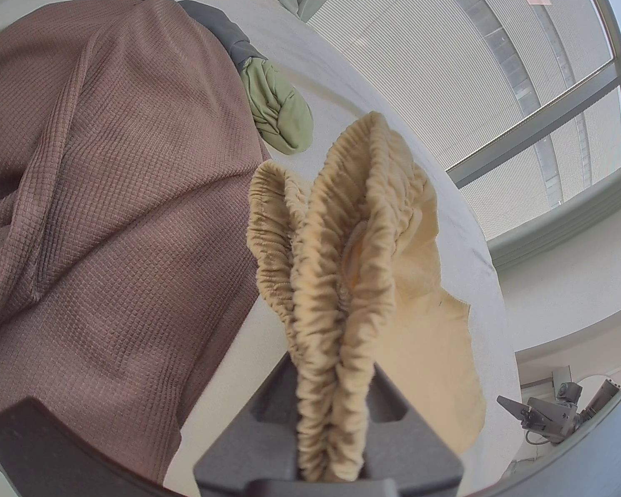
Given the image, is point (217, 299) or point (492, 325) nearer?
point (217, 299)

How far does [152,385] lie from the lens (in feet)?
0.271

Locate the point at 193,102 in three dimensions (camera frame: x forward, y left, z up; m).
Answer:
(0.122, 0.085, 0.101)

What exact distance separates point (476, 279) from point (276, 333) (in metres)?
0.687

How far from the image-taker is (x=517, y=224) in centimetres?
128.4

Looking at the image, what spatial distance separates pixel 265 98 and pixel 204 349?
0.783 ft

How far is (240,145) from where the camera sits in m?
0.147

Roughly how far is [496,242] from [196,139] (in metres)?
2.017

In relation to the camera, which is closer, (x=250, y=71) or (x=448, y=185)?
(x=250, y=71)

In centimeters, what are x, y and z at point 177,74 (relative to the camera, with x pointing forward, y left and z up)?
(11.1, 9.7, 12.0)

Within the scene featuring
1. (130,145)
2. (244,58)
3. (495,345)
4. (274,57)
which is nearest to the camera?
(130,145)

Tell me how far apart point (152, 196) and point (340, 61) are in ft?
2.746

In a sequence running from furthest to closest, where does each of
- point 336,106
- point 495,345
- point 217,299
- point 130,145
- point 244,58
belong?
point 495,345 → point 336,106 → point 244,58 → point 217,299 → point 130,145

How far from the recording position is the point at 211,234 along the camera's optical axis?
0.125 meters

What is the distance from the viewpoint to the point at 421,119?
1.039 m

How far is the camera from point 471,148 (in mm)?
1097

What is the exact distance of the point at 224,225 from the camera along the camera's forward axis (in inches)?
5.20

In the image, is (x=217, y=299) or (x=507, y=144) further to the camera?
(x=507, y=144)

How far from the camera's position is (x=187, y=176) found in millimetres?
108

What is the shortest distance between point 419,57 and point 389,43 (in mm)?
174

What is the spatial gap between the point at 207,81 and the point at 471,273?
737 millimetres

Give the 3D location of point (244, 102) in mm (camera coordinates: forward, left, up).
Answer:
(166, 62, 131)

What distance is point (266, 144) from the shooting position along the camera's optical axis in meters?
0.221
